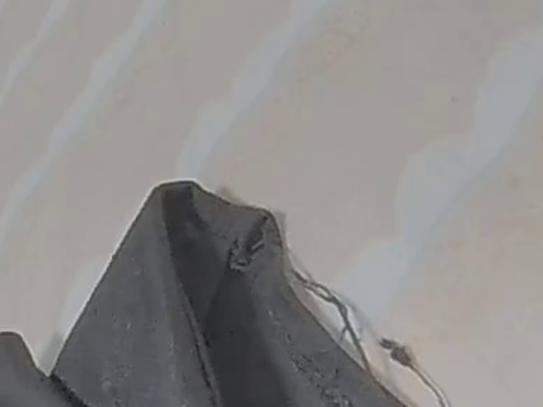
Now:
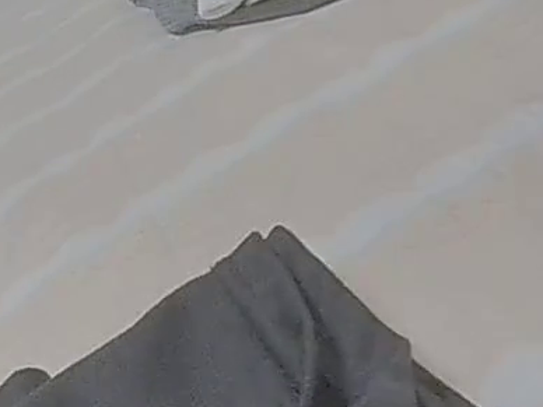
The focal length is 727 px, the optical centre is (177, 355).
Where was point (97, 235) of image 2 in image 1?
[35, 172]
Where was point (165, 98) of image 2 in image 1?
[59, 9]
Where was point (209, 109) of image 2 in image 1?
[97, 6]
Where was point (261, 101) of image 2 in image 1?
out of view
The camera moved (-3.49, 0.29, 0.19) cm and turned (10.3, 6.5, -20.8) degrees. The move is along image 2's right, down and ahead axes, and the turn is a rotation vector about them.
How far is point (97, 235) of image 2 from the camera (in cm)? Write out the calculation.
In image 1: (35, 172)
Lens distortion: small
Without the rotation = (35, 172) rotated by (-10.3, -6.5, 20.8) degrees = (6, 249)
Parallax in x = 6 - 97 = -91 px
Pixels from centre = 6 - 177 = -171 px
Depth = (focal length * move right - pixels from centre * move ahead) / parallax = (727 * (-3.49) - (-171) * 0.19) / (-91) = (-2537.23 - (-32.49)) / (-91) = -2504.74 / (-91) = 27.5 cm
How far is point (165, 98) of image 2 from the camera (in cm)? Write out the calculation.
In image 1: (59, 9)
Lens distortion: too large to triangulate
Estimated depth ≈ 32.9 cm
